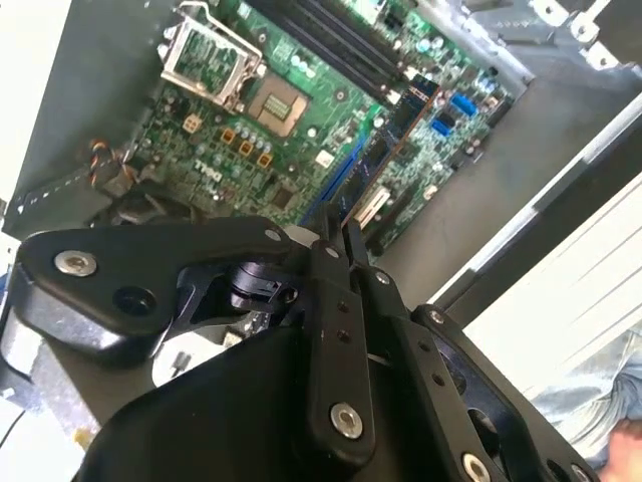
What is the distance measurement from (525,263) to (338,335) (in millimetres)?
168

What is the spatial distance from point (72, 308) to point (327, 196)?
11.78 inches

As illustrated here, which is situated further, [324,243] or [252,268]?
[324,243]

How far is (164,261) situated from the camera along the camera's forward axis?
82mm

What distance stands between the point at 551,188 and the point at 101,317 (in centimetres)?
20.6

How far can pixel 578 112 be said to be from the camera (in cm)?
24.9

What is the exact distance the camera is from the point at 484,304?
226 mm

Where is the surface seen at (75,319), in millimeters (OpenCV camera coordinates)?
(-40, 13, 64)

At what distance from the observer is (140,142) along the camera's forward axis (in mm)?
352

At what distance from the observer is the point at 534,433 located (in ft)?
0.273

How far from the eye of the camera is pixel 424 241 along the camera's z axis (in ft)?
1.104

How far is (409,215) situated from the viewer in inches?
14.61

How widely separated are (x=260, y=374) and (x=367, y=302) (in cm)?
4.6

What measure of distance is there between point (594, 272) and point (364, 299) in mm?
401

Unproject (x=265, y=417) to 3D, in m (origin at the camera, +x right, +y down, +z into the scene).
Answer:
(-0.009, 0.029, 0.065)

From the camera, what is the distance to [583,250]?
0.395 meters

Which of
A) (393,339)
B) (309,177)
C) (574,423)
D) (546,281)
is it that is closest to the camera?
(393,339)

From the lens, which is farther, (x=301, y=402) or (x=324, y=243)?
(x=324, y=243)

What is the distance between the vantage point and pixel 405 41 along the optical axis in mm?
303

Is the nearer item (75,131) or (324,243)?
(324,243)

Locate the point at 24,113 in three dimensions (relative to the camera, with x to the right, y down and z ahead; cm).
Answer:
(-15.3, -6.5, 20.3)

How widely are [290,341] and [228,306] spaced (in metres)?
0.029

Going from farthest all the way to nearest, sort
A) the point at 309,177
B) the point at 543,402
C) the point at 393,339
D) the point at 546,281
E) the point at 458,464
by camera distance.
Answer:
the point at 543,402 > the point at 546,281 > the point at 309,177 > the point at 393,339 > the point at 458,464
